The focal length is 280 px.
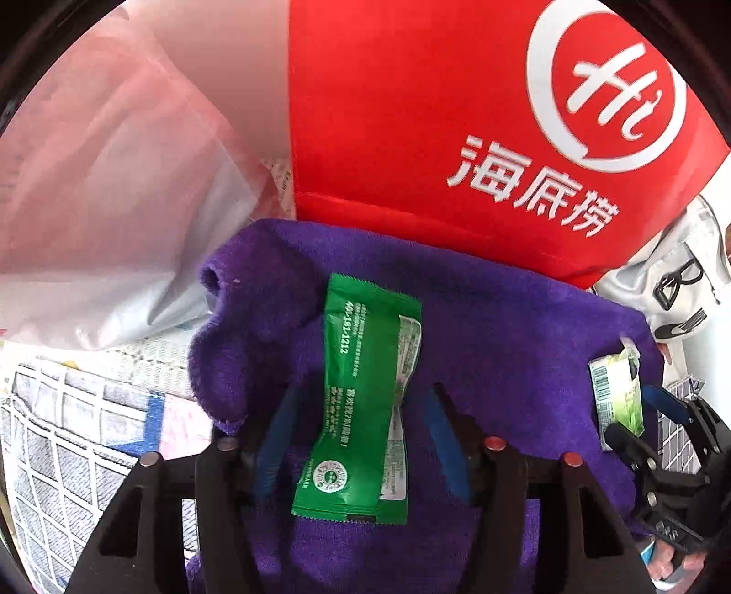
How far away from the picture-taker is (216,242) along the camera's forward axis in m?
0.117

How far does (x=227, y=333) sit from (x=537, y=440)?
0.592ft

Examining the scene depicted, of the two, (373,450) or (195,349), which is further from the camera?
(373,450)

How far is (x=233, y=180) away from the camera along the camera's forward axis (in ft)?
0.364

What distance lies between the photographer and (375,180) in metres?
0.110

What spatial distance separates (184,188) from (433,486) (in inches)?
7.03

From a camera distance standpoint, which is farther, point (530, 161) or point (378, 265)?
point (378, 265)

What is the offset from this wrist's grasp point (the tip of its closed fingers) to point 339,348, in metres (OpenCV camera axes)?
(-0.010, -0.020, 0.007)

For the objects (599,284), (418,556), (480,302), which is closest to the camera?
(418,556)

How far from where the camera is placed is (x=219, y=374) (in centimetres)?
9.4

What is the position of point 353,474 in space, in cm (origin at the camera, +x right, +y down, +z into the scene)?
(-0.3, 7.3, 11.7)

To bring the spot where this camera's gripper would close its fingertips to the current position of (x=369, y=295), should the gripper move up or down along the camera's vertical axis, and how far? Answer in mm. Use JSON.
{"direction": "up", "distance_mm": 47}

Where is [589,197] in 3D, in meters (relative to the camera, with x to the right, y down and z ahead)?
(0.107, -0.056, 0.090)

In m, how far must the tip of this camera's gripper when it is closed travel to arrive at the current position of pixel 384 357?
0.021

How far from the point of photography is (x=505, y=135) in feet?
0.251

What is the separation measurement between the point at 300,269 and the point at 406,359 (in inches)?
2.74

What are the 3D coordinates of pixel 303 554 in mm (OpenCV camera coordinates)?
(-28, 115, 98)

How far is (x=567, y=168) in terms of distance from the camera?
8.1cm

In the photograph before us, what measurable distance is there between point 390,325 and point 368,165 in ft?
0.264

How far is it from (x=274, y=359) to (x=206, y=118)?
109mm

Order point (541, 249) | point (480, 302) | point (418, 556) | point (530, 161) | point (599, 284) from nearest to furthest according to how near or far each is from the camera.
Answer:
point (530, 161)
point (418, 556)
point (541, 249)
point (480, 302)
point (599, 284)

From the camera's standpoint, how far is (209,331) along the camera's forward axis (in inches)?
3.33

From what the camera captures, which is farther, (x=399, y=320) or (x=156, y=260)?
(x=399, y=320)

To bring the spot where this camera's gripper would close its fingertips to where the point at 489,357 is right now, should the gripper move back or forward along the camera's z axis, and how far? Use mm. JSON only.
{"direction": "forward", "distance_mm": 25}

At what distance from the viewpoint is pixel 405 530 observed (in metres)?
0.112

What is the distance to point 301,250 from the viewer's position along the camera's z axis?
0.129m

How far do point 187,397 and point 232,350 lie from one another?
59mm
